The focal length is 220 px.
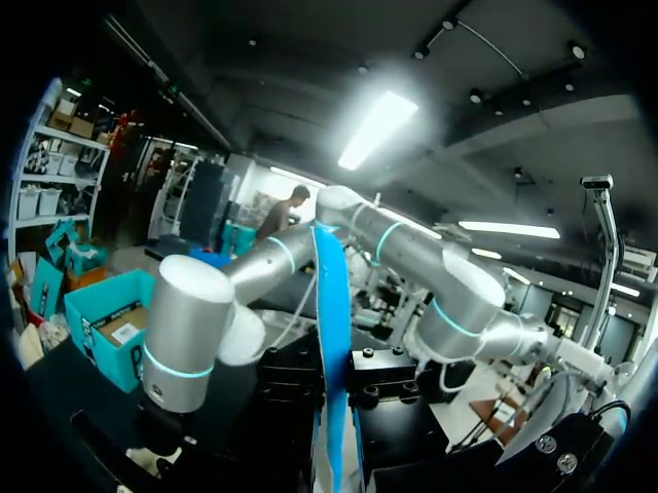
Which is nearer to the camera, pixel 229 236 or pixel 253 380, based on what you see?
pixel 253 380

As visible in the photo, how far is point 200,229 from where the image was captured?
1659mm

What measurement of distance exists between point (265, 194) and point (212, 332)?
17.220ft

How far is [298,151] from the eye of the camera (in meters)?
4.625

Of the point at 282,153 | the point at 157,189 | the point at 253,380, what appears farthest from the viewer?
the point at 282,153

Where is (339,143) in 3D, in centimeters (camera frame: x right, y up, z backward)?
(9.0, 202.6, -367.5)

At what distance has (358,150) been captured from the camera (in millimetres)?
2598

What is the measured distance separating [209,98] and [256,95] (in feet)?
2.916

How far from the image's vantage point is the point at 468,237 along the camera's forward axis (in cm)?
473.1

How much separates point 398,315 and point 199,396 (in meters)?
2.019

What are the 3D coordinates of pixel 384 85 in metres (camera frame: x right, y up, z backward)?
(0.562, 1.913, -1.907)

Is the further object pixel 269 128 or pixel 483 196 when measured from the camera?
pixel 269 128

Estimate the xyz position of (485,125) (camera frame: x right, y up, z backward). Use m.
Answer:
(1.500, 1.263, -1.497)

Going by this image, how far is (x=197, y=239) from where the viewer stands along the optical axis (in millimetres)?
1657

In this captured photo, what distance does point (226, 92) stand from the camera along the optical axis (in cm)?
278.3

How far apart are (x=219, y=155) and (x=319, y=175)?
100.75 inches

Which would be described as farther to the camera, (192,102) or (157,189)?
(157,189)

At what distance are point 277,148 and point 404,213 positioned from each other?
133.64 inches

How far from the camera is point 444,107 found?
1834 mm

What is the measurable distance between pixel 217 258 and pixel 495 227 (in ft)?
14.081

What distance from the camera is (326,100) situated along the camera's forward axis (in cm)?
250.9

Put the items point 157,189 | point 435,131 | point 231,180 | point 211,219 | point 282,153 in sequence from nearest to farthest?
point 211,219
point 231,180
point 435,131
point 157,189
point 282,153

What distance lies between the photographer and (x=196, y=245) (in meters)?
1.625
